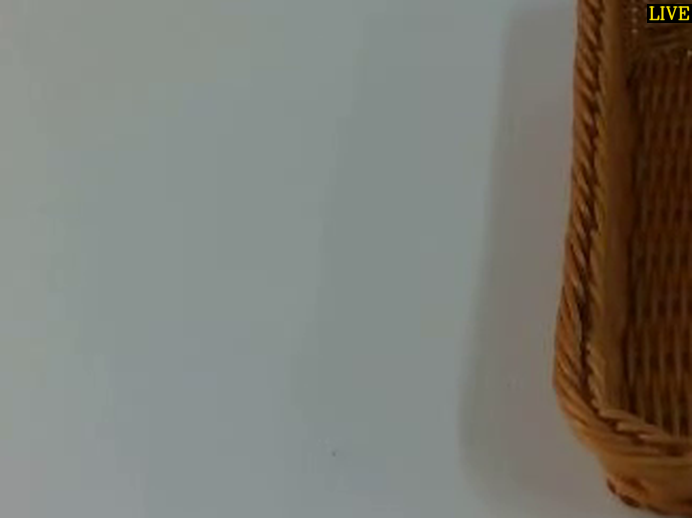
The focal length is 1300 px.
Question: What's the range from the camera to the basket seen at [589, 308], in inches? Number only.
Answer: 17.2

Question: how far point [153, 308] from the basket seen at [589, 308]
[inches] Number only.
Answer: 7.0

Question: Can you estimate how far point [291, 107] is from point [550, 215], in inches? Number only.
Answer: 5.2

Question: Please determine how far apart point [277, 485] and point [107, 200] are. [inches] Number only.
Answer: 6.4

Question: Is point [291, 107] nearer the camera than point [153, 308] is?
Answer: Nope

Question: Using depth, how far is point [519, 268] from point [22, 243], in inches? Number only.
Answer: 8.1

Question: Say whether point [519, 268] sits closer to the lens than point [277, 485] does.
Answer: Nope

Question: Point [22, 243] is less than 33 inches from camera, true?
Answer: Yep

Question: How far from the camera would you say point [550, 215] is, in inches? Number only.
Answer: 21.9

